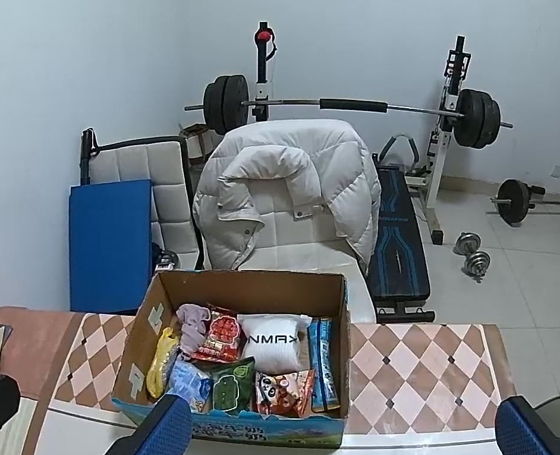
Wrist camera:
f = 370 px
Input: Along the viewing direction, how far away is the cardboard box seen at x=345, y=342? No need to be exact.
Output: The range from the camera to the cardboard box seen at x=345, y=342 is 50 cm.
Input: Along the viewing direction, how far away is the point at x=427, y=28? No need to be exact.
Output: The range from the camera to the point at x=427, y=28 is 167 cm.
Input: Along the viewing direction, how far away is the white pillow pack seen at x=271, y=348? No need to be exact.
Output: The range from the camera to the white pillow pack seen at x=271, y=348 is 53 cm.
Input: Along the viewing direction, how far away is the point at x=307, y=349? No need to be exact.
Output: The range from the camera to the point at x=307, y=349 is 58 cm.
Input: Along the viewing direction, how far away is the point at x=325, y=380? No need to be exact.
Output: The range from the camera to the point at x=325, y=380 is 51 cm.
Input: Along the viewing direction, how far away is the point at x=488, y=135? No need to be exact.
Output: The range from the camera to the point at x=488, y=135 is 156 cm.
